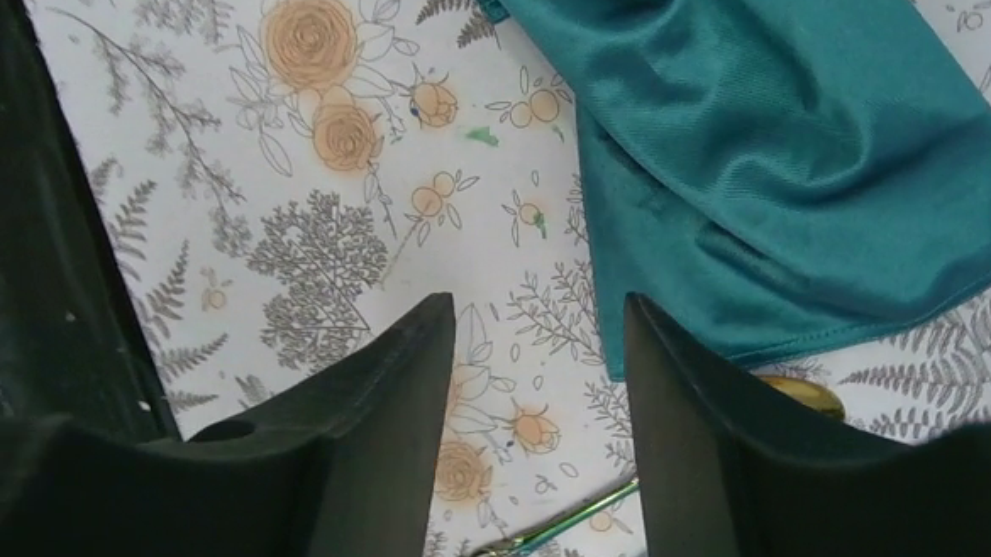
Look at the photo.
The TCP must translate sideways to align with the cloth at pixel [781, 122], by eight centimetres right.
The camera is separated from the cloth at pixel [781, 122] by twenty-three centimetres.
